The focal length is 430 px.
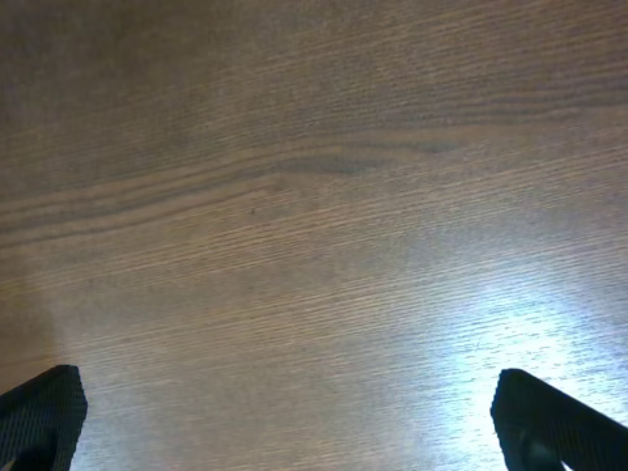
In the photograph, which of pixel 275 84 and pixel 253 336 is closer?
pixel 275 84

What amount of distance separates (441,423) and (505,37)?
0.769ft

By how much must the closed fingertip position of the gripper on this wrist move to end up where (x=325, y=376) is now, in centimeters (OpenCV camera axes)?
(1.3, 5.5, 17.6)

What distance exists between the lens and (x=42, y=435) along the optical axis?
3.04 inches

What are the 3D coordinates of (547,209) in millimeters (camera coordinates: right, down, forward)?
(136, -15, 256)

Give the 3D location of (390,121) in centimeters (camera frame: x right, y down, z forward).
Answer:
(4.4, -6.6, 24.7)

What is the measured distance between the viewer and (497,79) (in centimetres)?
24.4

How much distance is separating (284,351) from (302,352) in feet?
0.038

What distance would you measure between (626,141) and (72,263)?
1.104 feet

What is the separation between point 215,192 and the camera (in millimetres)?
252

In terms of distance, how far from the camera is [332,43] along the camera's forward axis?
24.0 centimetres

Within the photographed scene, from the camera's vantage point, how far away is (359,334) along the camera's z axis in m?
0.266

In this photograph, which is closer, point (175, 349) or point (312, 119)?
point (312, 119)

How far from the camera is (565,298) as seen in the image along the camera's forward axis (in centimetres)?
26.4

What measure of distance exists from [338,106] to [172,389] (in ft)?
0.675

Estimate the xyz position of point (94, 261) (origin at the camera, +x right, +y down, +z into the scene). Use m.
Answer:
(-0.137, 0.016, 0.257)

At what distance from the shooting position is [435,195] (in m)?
0.254

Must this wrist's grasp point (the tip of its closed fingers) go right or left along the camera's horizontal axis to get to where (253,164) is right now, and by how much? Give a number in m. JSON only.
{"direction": "left", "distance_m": 0.030}

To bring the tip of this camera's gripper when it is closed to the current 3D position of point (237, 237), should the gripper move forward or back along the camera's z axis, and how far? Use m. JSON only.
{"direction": "forward", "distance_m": 0.161}

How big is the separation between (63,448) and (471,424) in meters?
0.257

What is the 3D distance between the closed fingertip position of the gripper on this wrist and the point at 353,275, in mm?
169

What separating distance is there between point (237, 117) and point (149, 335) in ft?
0.484

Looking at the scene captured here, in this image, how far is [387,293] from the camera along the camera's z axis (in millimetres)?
262

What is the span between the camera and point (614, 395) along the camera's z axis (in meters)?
0.274
